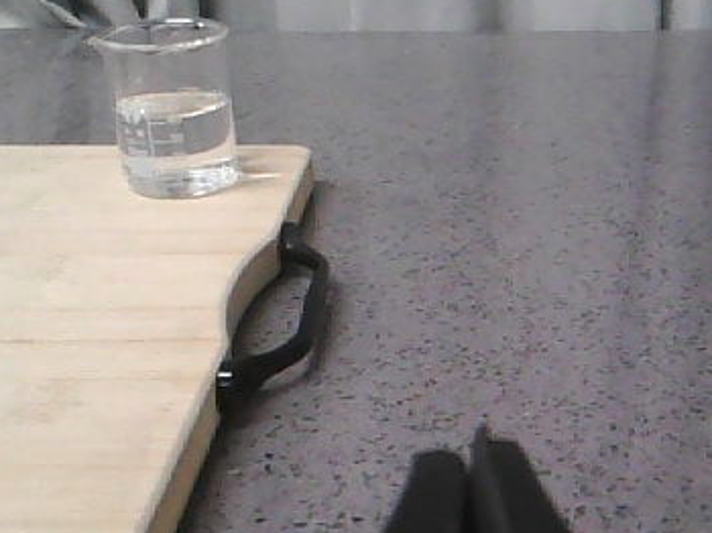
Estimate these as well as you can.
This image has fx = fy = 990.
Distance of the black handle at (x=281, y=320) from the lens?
34.3 centimeters or so.
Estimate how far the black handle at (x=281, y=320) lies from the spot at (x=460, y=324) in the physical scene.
My estimate is 6.1 centimeters.
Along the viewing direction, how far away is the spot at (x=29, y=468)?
24.3 centimeters or so.
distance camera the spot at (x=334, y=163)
48.6 centimeters.
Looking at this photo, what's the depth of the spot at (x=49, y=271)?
About 34.4 centimeters.
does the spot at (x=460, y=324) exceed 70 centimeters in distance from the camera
no
